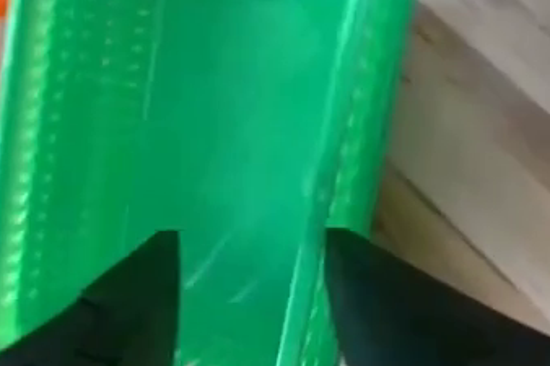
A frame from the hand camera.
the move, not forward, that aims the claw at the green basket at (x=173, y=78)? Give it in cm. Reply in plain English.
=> Aiming the tool tip at the green basket at (x=173, y=78) without moving forward requires 2.4 cm left and 1.7 cm up.
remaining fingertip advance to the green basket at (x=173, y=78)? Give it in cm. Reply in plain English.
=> In the gripper's forward direction, the gap from the tips to the green basket at (x=173, y=78) measures 10.2 cm.
